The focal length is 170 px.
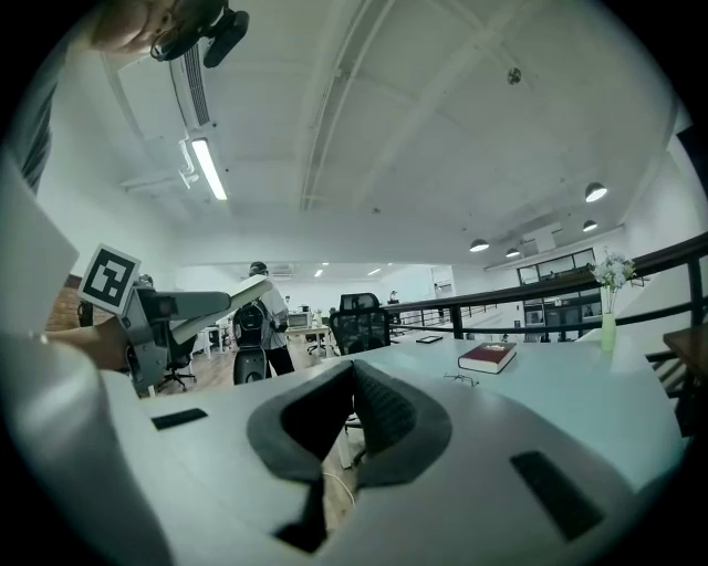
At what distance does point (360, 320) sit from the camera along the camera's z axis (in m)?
1.305

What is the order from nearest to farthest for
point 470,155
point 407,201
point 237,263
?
point 470,155
point 237,263
point 407,201

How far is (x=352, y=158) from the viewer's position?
2.531 m

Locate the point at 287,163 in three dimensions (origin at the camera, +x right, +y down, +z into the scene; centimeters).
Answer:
(-110.5, -189.8, 230.2)

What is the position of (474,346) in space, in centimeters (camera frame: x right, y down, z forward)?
(61.7, 35.1, 71.9)

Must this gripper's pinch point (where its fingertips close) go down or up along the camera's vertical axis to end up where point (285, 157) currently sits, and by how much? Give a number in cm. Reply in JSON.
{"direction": "up", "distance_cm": 197.5}

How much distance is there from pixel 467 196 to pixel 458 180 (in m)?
0.645

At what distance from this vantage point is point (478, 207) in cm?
365.0

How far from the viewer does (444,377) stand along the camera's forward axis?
0.479m

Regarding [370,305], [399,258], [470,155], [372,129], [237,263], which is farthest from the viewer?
[399,258]

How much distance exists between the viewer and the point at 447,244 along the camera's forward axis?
15.129 ft

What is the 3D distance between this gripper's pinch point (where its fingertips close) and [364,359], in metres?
0.818

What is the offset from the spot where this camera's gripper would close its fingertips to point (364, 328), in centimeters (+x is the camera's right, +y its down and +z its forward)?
(8.6, 34.5, 118.1)

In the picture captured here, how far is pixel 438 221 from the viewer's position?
14.224 feet

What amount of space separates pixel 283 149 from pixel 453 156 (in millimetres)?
2892

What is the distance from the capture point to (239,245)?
3079 millimetres

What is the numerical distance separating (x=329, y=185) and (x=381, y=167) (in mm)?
1083

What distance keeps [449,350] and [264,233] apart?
12.305ft

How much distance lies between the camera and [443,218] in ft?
13.720

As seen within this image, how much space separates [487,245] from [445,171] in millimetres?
2054

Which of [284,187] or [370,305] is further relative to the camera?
[284,187]

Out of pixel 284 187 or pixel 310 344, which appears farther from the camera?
pixel 310 344

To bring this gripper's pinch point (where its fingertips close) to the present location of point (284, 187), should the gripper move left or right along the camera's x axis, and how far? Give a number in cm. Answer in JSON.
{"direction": "left", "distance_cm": 133.1}

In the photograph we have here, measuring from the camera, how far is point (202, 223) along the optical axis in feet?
9.312

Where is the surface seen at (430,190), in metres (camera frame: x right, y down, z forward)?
(1.696, -1.961, 3.270)

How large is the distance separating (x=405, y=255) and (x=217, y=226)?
451.0 cm
